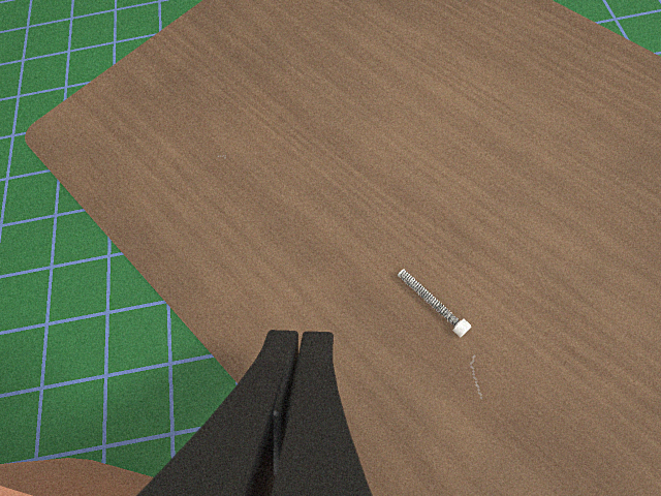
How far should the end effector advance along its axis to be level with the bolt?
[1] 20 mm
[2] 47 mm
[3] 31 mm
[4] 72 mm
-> 2
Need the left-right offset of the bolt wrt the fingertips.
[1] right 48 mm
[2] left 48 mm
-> 1
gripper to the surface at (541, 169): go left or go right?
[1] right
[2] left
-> 1
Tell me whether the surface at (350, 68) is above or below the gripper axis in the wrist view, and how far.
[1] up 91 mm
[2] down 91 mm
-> 1
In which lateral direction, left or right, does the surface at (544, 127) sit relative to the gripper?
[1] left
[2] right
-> 2
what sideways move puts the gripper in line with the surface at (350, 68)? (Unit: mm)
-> Right 15 mm
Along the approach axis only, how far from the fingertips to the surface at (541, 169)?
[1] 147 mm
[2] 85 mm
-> 2
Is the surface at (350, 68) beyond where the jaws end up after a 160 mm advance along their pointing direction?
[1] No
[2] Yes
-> 1
